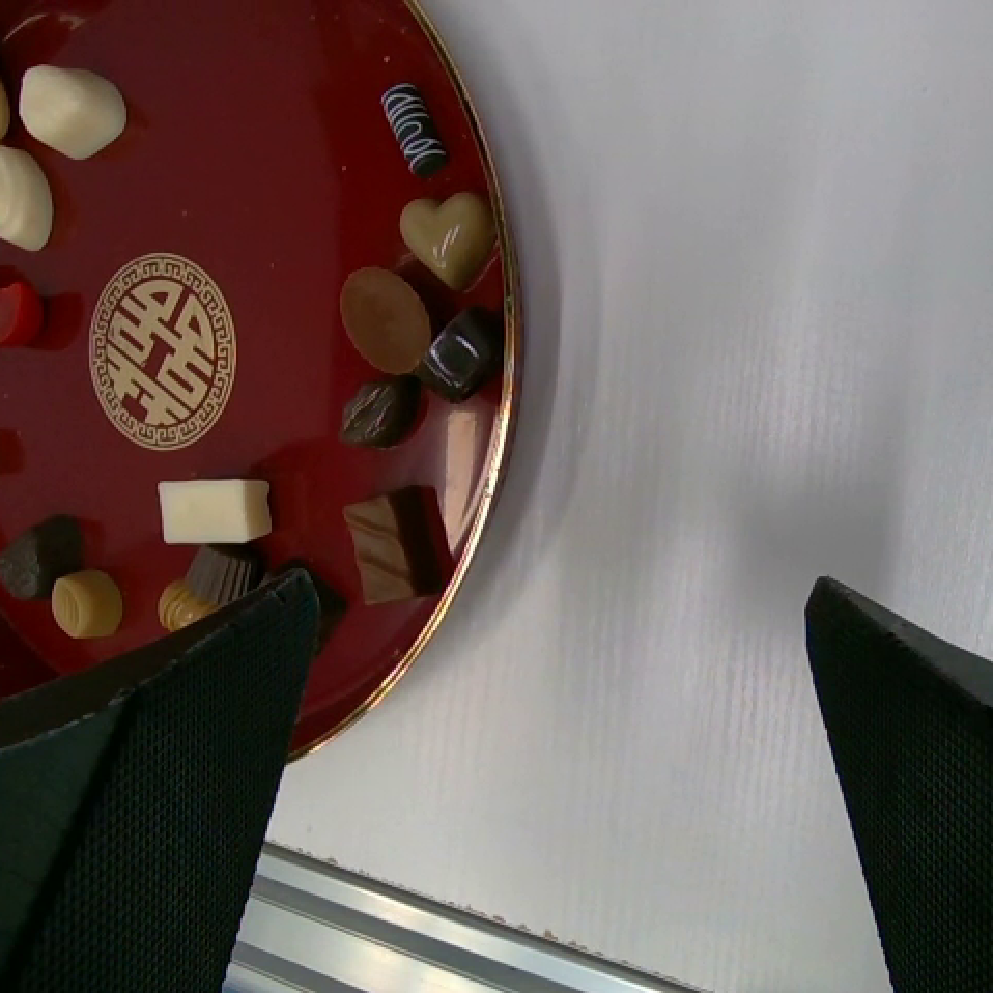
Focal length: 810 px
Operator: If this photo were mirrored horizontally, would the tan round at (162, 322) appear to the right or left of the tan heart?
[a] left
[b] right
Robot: [b]
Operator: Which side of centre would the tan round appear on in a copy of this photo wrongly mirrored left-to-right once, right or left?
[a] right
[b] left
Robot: [a]
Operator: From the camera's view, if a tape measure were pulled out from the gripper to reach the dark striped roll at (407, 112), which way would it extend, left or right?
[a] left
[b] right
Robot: [a]
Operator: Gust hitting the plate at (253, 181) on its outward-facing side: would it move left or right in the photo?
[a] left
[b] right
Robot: [b]
